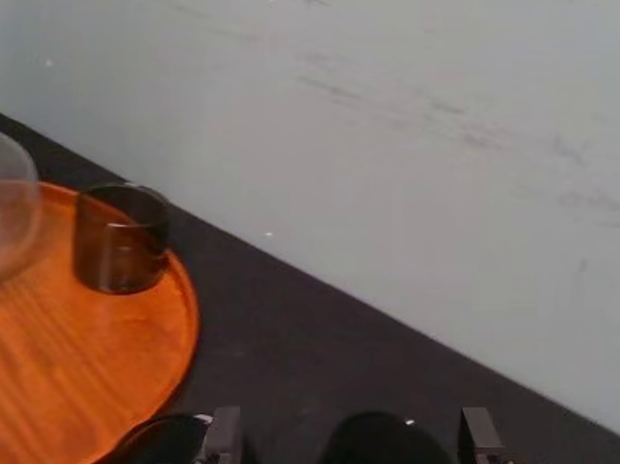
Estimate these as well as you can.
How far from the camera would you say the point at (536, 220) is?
410 millimeters

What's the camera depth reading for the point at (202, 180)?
542 millimeters

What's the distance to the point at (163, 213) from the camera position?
409 millimeters

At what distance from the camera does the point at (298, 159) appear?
487 millimeters

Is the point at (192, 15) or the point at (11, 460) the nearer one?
The point at (11, 460)

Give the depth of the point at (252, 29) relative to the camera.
474 millimeters

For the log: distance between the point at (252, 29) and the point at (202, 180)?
150 millimeters

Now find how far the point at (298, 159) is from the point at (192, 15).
159 millimeters

